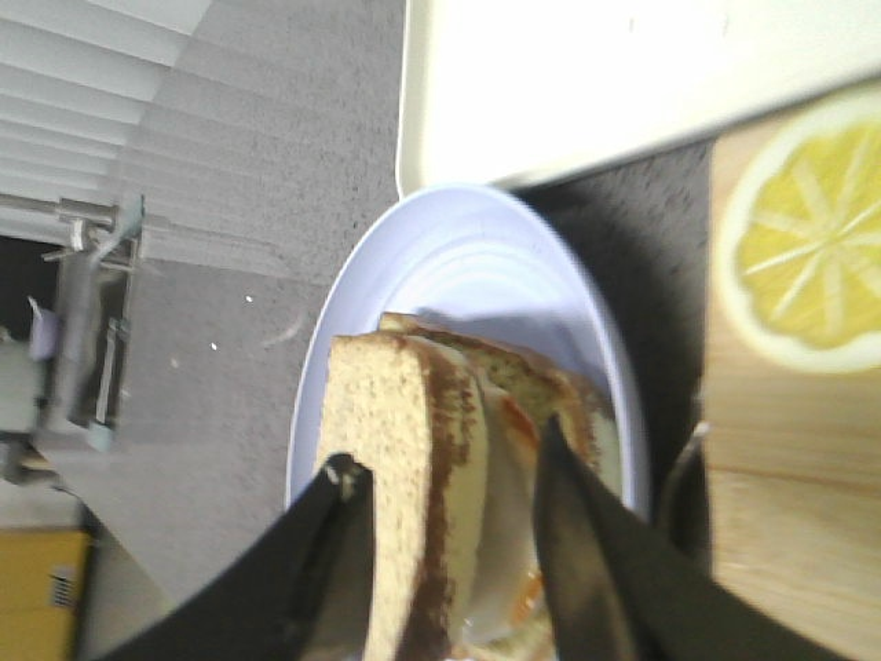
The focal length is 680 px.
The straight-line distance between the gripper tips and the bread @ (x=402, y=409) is 3.1in.
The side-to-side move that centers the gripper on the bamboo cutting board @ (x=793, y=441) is 3.0in to the right.
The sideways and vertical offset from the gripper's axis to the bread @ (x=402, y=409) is 0.5in to the left and 0.9in down.
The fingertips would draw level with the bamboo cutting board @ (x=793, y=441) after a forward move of 1.4in.
